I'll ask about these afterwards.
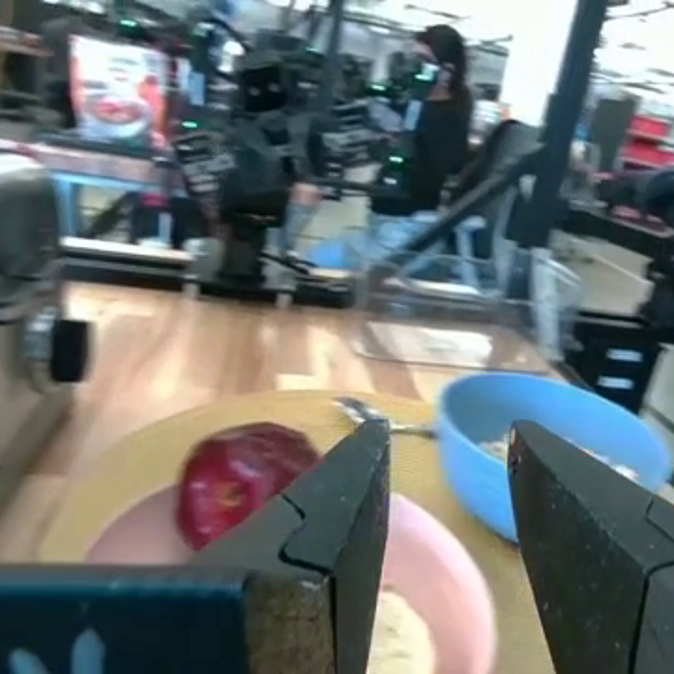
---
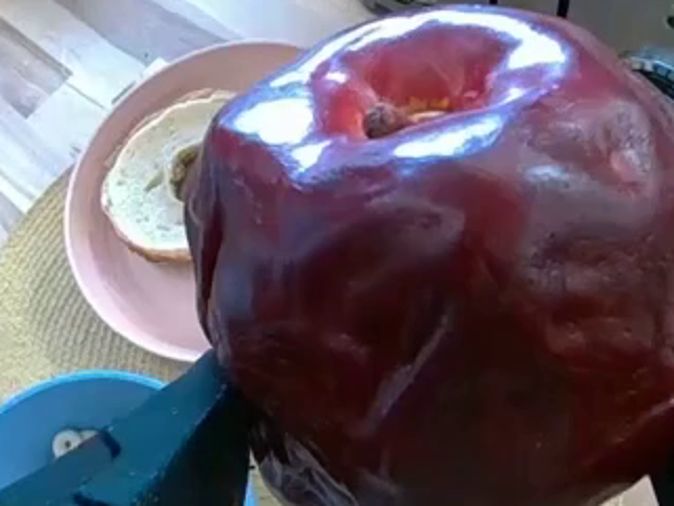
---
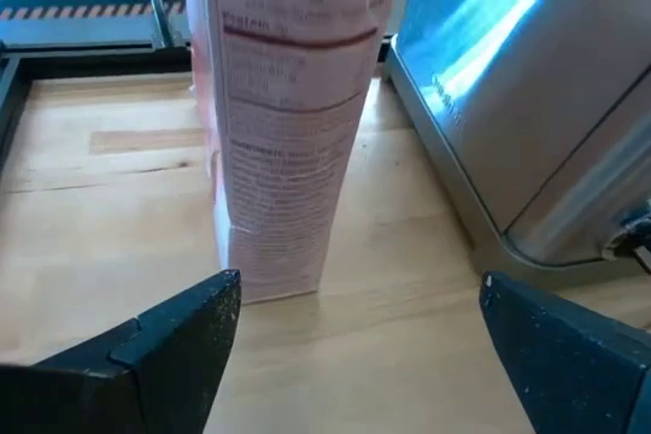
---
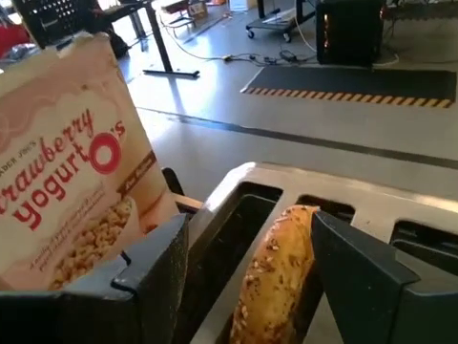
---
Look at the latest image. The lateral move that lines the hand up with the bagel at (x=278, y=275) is 17mm right.
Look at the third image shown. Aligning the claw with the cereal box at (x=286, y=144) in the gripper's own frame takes 24mm left and 36mm up.
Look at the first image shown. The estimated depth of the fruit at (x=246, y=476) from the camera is 288mm.
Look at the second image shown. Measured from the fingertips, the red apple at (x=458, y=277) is 49mm away.
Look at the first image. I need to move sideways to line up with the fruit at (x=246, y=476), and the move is 85mm left.
